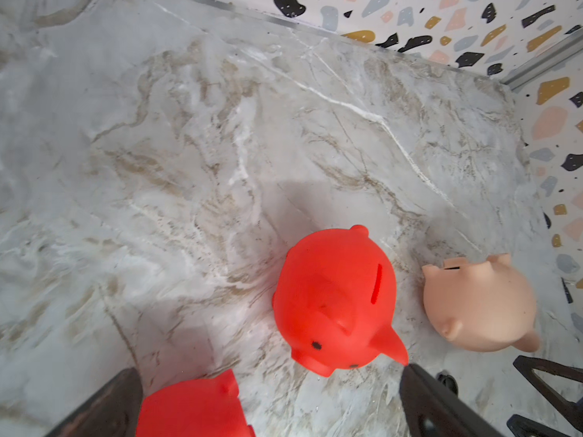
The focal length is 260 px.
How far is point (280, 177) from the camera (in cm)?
30.6
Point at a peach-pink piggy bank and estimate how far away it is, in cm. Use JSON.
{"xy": [478, 298], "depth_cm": 28.4}
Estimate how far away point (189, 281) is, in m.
0.247
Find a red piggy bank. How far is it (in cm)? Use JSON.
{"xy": [335, 295], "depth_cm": 19.2}
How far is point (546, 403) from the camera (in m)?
0.431
